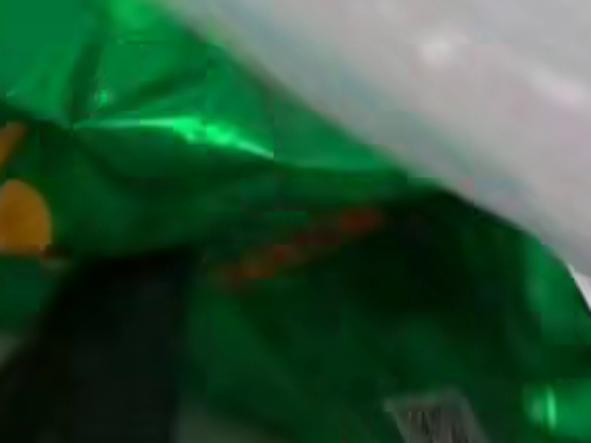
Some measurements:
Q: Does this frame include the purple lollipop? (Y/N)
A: N.
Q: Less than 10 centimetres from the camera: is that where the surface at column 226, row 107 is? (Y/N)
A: Y.
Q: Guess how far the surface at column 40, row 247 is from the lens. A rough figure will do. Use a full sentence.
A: The estimated depth of the surface at column 40, row 247 from the camera is 8 centimetres.
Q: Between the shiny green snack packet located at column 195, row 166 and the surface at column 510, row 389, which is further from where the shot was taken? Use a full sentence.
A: Checking the surface at column 510, row 389 against the shiny green snack packet located at column 195, row 166, the farther from the camera turns out to be the surface at column 510, row 389.
